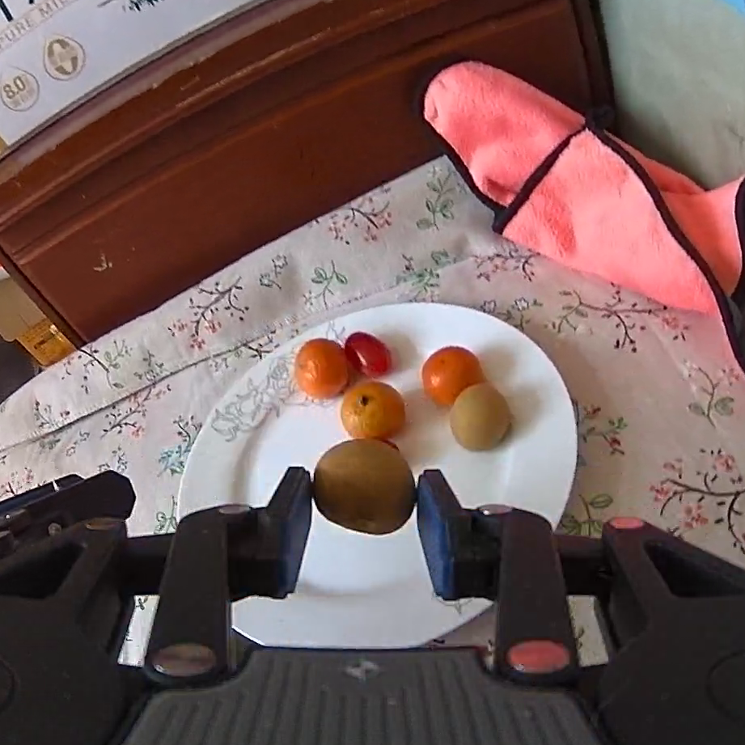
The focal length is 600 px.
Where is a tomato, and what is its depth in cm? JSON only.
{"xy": [369, 354], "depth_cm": 32.1}
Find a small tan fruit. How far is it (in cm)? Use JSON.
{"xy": [480, 416], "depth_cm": 26.3}
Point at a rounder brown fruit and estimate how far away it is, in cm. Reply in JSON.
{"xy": [365, 497], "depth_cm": 13.4}
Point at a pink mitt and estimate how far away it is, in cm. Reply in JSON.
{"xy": [570, 201], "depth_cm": 34.0}
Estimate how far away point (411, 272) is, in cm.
38.7
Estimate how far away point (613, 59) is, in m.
0.37
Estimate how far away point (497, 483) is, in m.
0.26
